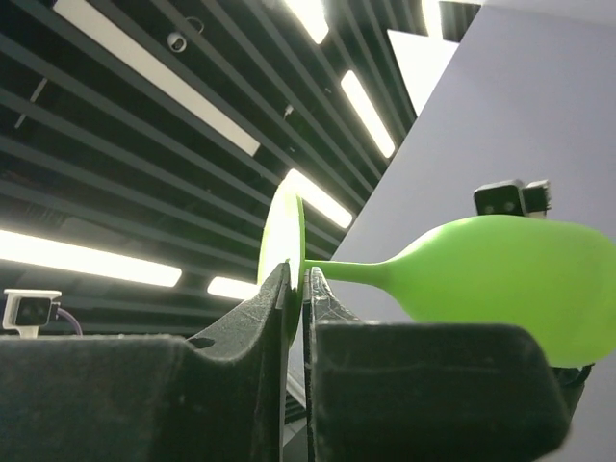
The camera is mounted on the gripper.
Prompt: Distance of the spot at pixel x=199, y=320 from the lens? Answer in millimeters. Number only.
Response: 2712

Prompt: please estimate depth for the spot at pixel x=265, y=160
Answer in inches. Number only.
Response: 94.0

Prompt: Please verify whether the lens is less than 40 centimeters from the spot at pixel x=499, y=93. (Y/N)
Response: N

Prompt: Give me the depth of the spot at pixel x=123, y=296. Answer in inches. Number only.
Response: 82.5

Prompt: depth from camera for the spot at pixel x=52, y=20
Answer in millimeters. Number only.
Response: 1267

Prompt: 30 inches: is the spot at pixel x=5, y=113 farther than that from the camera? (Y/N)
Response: Y

